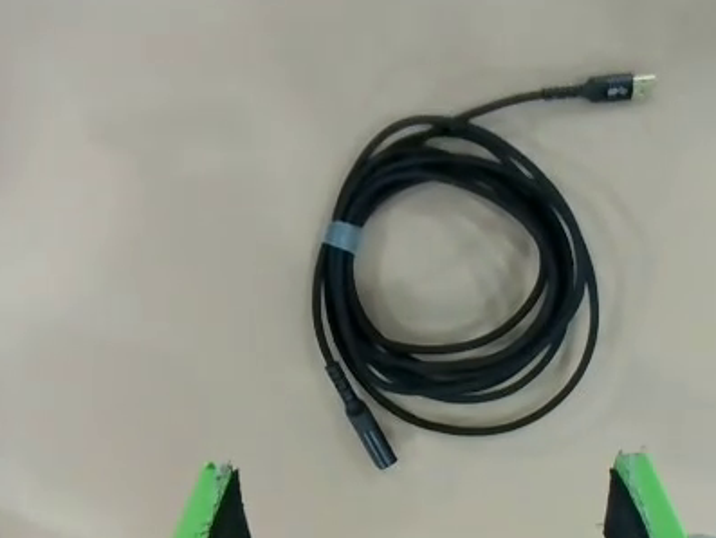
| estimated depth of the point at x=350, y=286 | 12.0 inches |
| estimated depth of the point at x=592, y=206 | 11.9 inches |
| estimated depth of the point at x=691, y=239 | 11.7 inches |
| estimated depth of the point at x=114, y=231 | 13.1 inches |
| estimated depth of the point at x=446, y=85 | 12.3 inches |
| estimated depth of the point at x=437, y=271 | 12.3 inches |
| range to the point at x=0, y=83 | 13.7 inches |
